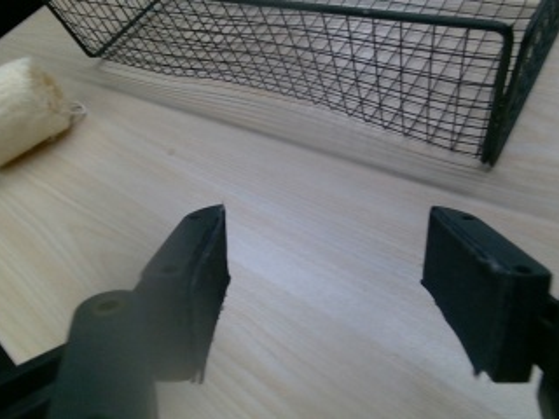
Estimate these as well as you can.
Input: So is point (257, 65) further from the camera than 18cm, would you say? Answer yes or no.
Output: yes
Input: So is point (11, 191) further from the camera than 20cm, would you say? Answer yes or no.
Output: yes
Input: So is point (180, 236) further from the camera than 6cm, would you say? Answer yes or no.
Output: yes
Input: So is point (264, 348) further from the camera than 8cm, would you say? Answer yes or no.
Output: yes
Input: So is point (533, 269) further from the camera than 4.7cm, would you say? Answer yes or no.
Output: yes
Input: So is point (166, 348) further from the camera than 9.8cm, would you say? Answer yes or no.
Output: no
